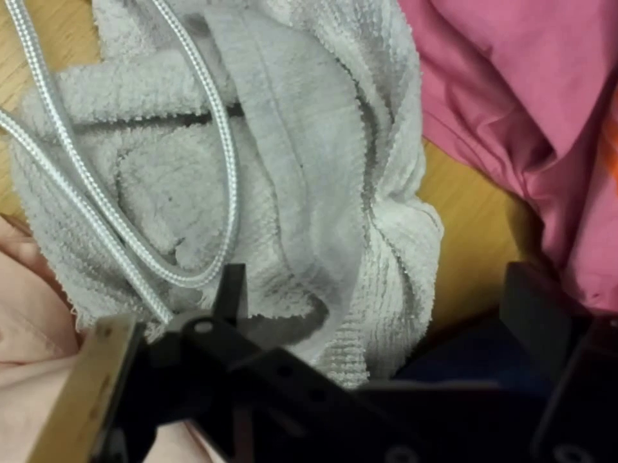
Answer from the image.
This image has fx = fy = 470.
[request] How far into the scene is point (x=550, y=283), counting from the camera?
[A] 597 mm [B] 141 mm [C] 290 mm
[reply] [B] 141 mm
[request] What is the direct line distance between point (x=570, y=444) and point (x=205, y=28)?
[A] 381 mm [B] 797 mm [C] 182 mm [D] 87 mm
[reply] [C] 182 mm
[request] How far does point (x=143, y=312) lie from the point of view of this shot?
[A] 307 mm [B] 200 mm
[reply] [B] 200 mm
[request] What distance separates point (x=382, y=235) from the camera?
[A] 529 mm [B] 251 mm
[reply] [B] 251 mm
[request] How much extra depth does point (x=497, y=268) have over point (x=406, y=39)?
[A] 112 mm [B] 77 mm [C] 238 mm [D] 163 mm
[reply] [B] 77 mm
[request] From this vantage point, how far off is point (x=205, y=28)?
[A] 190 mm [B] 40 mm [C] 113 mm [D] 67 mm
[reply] [A] 190 mm
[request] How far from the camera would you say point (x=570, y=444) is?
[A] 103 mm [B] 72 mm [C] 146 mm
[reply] [B] 72 mm
